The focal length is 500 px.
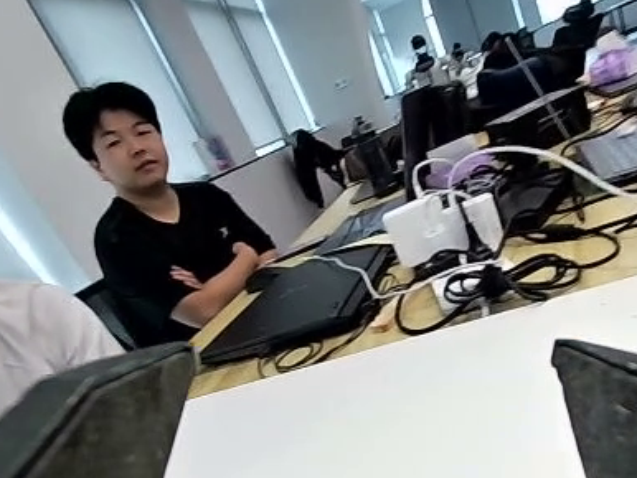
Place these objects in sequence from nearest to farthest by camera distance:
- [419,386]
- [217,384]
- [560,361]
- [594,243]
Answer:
[560,361], [419,386], [594,243], [217,384]

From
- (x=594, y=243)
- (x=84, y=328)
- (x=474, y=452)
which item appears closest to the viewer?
(x=474, y=452)

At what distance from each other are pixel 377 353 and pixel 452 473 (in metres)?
0.22

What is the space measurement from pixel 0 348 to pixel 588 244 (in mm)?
790

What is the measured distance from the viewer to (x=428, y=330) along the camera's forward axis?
508 millimetres

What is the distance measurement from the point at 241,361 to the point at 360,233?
0.41 m

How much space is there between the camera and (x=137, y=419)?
0.248ft

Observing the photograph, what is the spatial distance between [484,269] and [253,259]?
29.13 inches

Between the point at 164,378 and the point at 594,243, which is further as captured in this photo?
the point at 594,243

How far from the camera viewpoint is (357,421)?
0.41 metres

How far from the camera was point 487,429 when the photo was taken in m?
0.32

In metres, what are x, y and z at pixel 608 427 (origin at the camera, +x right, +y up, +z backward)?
(0.045, -0.029, -0.071)

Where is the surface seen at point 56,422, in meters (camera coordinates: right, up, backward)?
(-0.032, -0.023, -0.063)

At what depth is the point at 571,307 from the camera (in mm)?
421

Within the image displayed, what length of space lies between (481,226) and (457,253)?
0.04m

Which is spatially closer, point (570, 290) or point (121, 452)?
point (121, 452)

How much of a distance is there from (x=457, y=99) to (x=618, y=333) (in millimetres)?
790

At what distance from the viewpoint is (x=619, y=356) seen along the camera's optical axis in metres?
0.07

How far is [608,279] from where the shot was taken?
45.3 centimetres

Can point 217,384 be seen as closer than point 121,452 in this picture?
No

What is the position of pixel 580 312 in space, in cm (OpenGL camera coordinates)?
(22.4, -6.1, -40.6)

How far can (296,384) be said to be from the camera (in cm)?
52.5

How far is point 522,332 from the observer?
420mm
